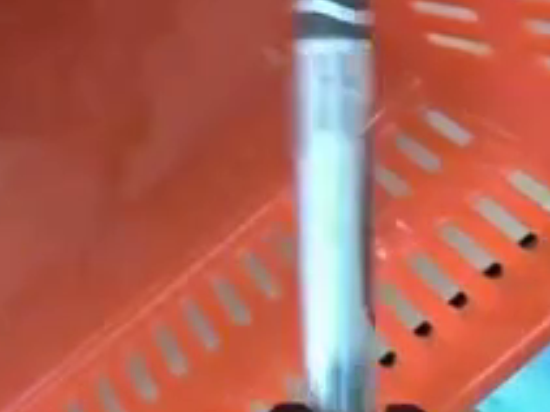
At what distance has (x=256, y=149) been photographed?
157 mm

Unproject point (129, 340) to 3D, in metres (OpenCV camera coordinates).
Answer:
(-0.027, 0.025, 0.156)

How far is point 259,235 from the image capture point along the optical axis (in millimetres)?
159

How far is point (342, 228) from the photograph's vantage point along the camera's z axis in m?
0.092

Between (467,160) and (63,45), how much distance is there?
6.9 centimetres

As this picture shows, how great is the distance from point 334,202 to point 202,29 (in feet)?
0.202

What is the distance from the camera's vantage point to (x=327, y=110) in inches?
3.60

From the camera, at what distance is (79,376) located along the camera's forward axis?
0.156 metres

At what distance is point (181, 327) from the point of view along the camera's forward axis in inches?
6.01

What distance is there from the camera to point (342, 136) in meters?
0.091

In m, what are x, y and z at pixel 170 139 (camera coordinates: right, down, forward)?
(-0.018, -0.011, 0.149)

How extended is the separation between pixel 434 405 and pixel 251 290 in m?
0.043

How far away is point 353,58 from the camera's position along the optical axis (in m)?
0.091

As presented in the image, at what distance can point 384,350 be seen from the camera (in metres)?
0.130

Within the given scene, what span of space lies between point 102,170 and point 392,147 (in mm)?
52

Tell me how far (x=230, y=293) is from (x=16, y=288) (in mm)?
38

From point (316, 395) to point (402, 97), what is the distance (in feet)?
0.263

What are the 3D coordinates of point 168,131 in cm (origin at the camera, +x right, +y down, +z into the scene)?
(-1.8, -1.2, 14.8)
